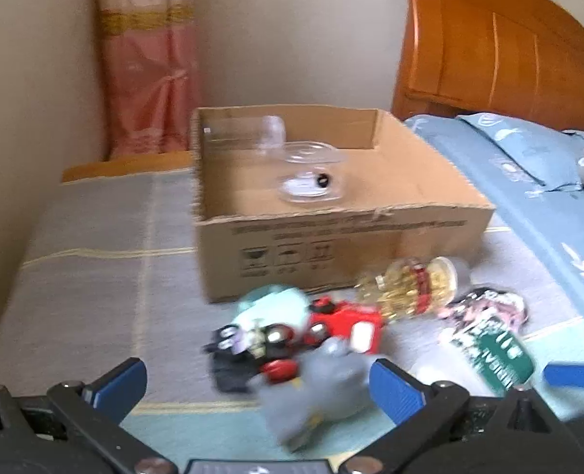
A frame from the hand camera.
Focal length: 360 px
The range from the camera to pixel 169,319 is 24.6 cm.
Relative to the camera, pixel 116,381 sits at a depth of 10.0 cm.
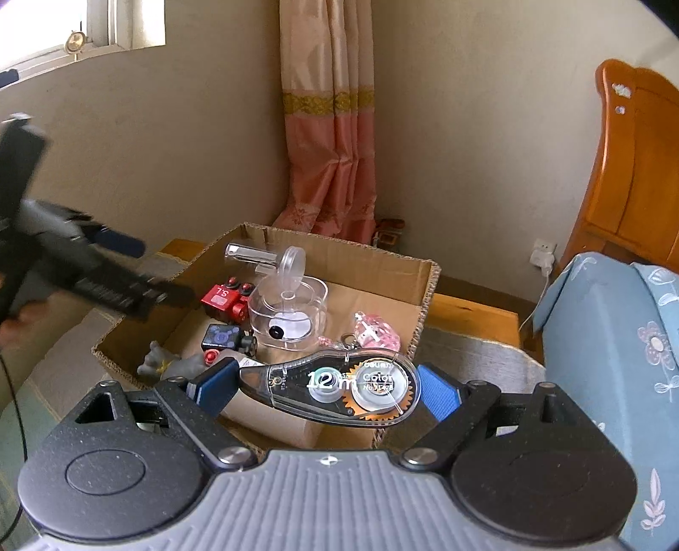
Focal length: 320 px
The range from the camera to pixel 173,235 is 57.1 cm.
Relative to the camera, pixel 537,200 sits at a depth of 86.3 cm.
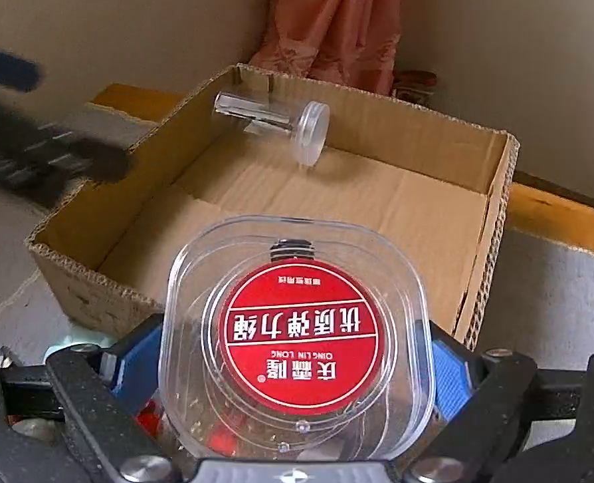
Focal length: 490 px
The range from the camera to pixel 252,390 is 11.5 cm.
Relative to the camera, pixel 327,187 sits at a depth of 39.6 cm.
